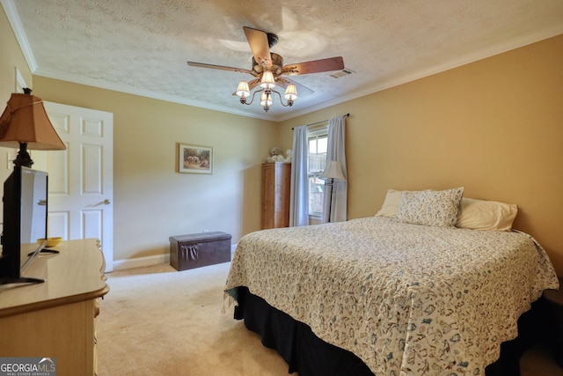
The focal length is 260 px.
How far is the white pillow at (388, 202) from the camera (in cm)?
299.6
